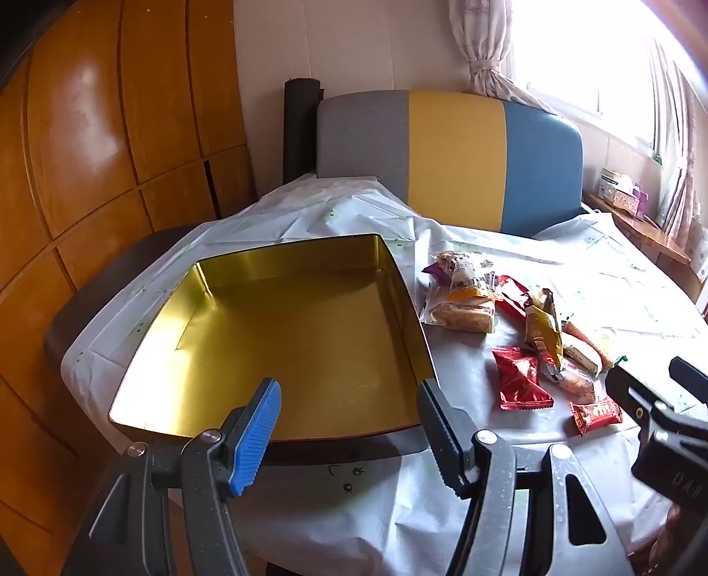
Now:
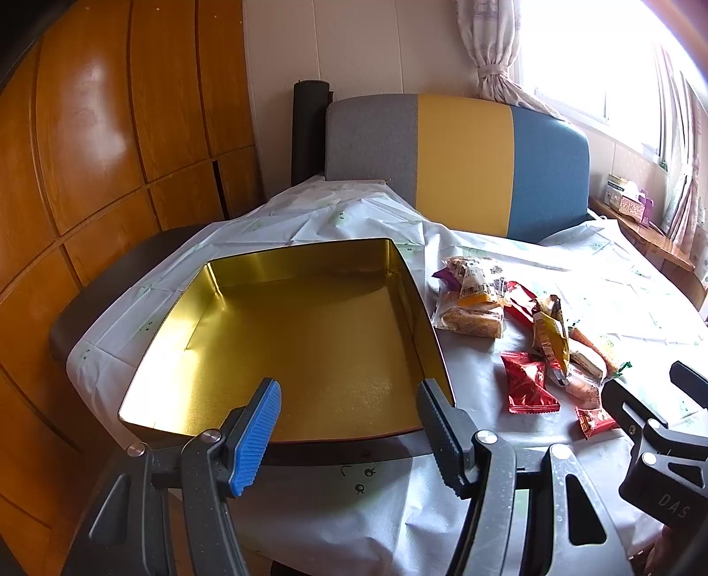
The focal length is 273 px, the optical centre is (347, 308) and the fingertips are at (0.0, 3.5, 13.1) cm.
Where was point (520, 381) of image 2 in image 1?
[512, 377]
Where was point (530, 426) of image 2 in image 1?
[523, 422]
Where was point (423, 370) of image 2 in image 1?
[412, 367]
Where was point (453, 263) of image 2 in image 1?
[443, 258]
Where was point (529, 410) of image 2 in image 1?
[521, 406]
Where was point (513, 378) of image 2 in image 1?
[505, 374]
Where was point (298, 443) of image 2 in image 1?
[284, 443]
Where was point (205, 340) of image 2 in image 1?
[196, 340]
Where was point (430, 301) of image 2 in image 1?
[420, 297]
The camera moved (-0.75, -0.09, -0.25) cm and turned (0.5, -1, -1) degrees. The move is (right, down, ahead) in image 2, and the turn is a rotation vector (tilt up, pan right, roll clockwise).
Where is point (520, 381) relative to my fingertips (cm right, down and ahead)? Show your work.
In image 1: (512, 377)
Lens distortion: too large to triangulate
Depth by eye ~ 20.0 cm
Right of the camera ~ 15.3 cm
Down from the camera ~ 6.4 cm
Offset = (right, down, depth) - fingertips = (15.3, 6.4, 20.0) - (0.0, 3.5, 13.1) = (15.3, 2.9, 6.9) cm
Would the fingertips close on that exact spot? no
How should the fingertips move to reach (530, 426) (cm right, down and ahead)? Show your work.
In image 1: (523, 422)
Lens distortion: too large to triangulate
Depth by eye ~ 18.3 cm
Right of the camera ~ 16.0 cm
Down from the camera ~ 10.2 cm
Offset = (right, down, depth) - fingertips = (16.0, 10.2, 18.3) - (0.0, 3.5, 13.1) = (16.0, 6.7, 5.2) cm
Would the fingertips close on that exact spot? no
